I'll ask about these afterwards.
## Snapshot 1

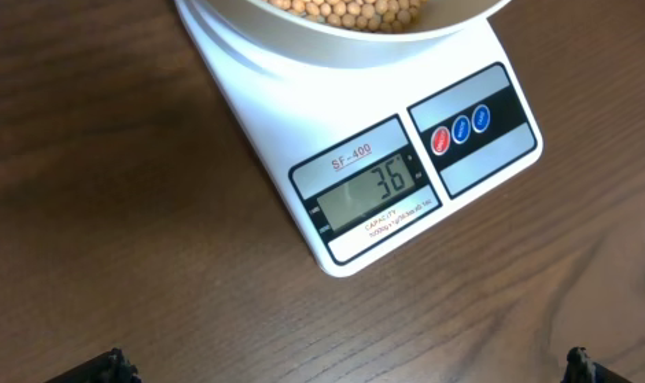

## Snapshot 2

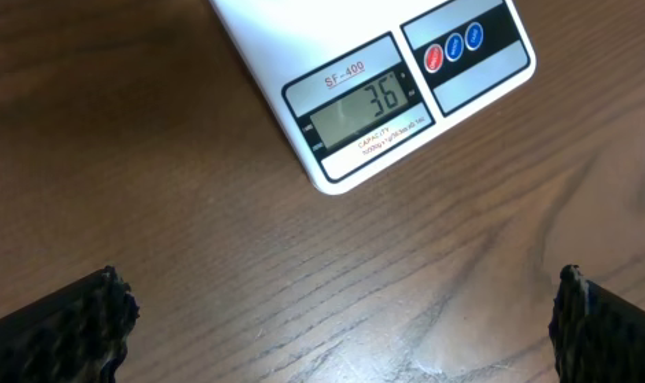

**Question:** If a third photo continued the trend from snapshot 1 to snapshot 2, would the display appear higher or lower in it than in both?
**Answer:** Higher

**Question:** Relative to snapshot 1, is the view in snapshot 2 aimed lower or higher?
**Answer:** Lower

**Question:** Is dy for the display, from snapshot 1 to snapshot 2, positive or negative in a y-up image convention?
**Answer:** Positive

